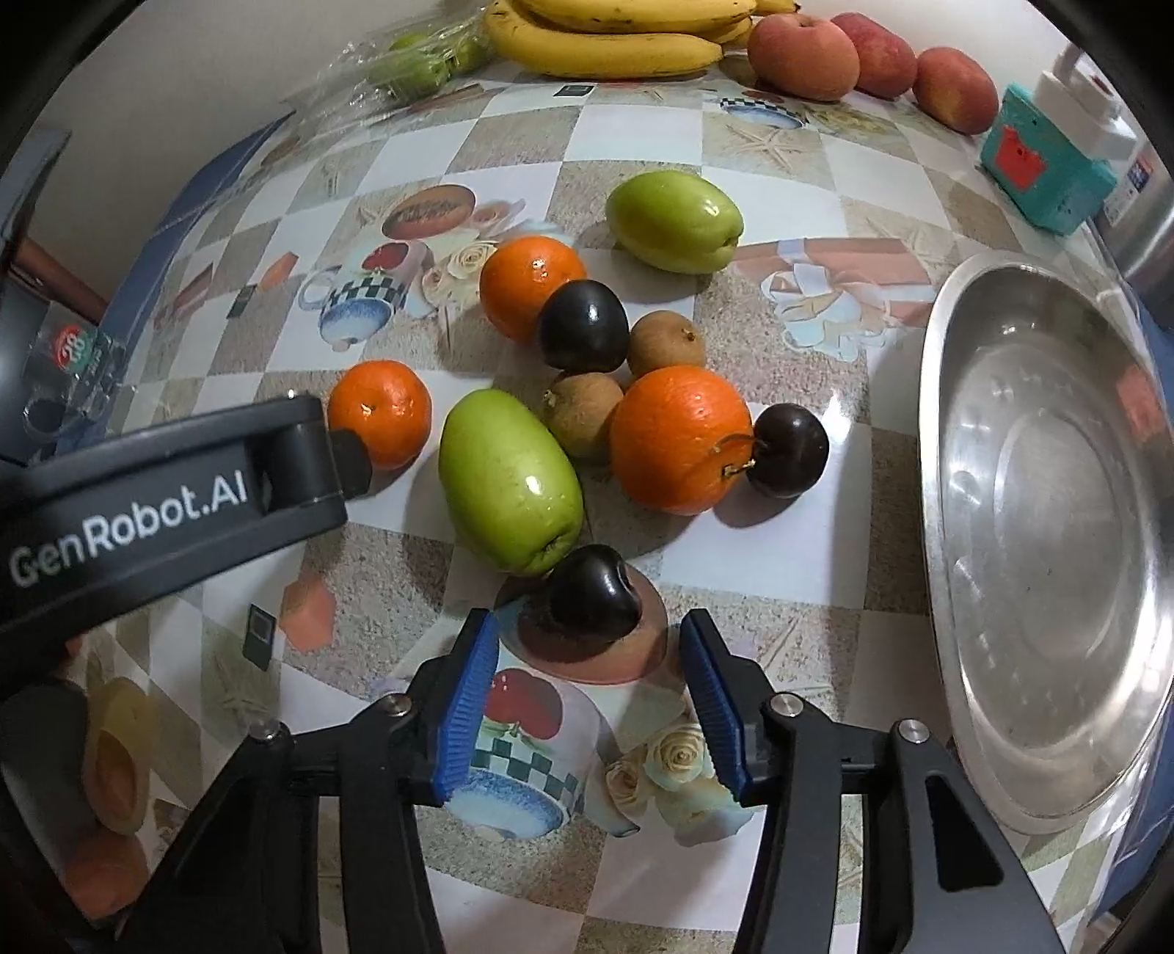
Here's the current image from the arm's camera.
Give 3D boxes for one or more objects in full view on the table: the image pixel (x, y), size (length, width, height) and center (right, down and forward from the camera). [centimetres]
orange citrus fruit: [681, 437], [3.6, 3.4, 3.6], [2.5, -0.7, 12.3] cm
green jujube fruit: [672, 221], [4.8, 3.3, 3.5], [3.0, -8.8, 14.5] cm

